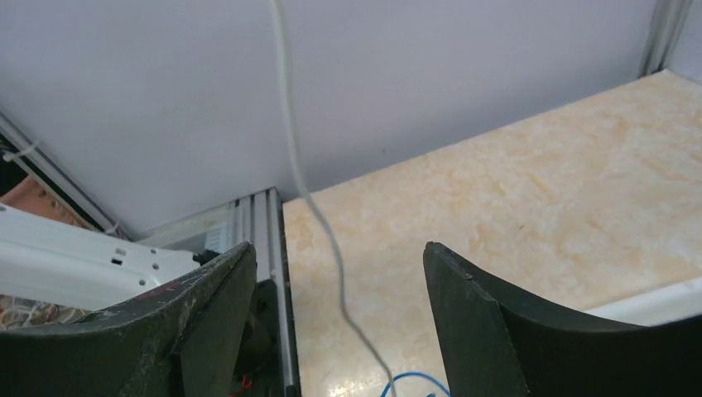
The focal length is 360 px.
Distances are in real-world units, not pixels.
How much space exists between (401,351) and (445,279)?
301 millimetres

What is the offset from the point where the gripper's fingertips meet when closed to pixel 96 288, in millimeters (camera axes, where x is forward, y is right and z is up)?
(135, -200, -50)

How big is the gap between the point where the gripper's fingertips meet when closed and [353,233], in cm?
38.3

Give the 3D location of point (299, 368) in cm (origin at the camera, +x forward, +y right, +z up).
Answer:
(40.7, -5.9, -19.1)

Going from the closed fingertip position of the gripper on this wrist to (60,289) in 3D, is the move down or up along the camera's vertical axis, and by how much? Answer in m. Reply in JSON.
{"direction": "down", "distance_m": 0.049}

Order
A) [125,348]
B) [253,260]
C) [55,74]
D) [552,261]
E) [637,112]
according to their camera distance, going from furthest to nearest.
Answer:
[637,112] → [55,74] → [552,261] → [253,260] → [125,348]

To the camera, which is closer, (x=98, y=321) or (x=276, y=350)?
(x=98, y=321)

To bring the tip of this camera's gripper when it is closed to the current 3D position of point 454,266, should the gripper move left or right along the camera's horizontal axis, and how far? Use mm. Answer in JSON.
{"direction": "right", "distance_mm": 37}

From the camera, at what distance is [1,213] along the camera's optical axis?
264mm

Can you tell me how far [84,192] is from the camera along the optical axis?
1.909ft

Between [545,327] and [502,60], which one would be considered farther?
[502,60]

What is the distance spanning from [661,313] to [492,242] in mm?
185

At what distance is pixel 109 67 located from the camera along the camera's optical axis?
1.567ft

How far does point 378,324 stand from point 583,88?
584 millimetres

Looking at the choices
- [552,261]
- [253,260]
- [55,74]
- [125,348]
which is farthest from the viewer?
[55,74]

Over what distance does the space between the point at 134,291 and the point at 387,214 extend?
344 millimetres

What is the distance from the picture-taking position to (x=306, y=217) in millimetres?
584

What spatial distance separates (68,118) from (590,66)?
85.2 cm

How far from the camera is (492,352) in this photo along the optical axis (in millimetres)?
84

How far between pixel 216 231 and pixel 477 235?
422mm

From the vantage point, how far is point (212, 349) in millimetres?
100

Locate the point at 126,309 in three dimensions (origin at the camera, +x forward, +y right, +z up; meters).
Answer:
(0.080, -0.051, -0.025)

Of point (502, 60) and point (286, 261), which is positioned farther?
point (502, 60)

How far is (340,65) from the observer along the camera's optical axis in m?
0.543

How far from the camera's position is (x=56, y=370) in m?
0.049

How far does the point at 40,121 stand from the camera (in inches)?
19.71

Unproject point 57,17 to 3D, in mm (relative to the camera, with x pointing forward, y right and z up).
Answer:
(432, -358, 224)
